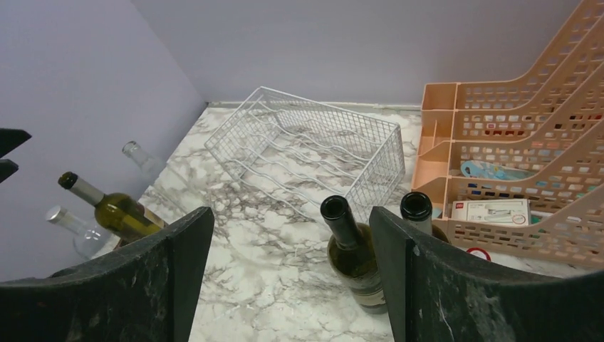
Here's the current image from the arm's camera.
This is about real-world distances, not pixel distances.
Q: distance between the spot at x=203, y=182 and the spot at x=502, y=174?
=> ~688mm
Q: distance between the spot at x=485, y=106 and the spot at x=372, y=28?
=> ~286mm
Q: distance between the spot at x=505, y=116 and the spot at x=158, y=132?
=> ~920mm
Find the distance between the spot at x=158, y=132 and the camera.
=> The depth is 959mm.
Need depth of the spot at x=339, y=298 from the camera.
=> I'd estimate 542mm.
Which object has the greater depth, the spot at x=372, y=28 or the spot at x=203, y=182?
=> The spot at x=203, y=182 is the more distant one.
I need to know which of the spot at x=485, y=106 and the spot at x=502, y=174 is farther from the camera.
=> That would be the spot at x=485, y=106.
